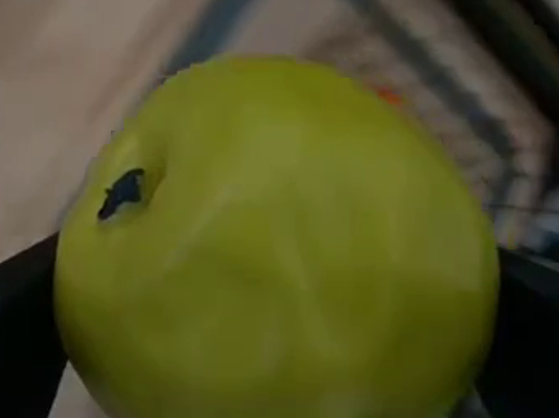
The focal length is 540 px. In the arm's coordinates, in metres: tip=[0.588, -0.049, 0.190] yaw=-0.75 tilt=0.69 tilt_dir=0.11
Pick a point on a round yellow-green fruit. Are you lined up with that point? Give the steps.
Round yellow-green fruit: pixel (277, 255)
Where the gripper would land if lowered straight down: (269, 261)
Gap right in the picture ≈ -0.018 m
Gap up in the picture ≈ 0.001 m
Picture right, in the arm's axes = (cos(yaw), sin(yaw)) = (cos(-0.75), sin(-0.75)) = (0.732, -0.682)
Picture up, in the arm's axes = (-sin(yaw), cos(yaw)) = (0.682, 0.732)
Move = gap right · picture right + gap up · picture up = -0.018 · (0.732, -0.682) + 0.001 · (0.682, 0.732) = (-0.012, 0.013) m
Goal = tip + move = (0.588, -0.049) + (-0.012, 0.013) = (0.576, -0.036) m
Distance to move = √((-0.012)² + 0.013²) = 0.018 m
Lined up (within 0.02 m)? 0.018 < 0.02, so yes
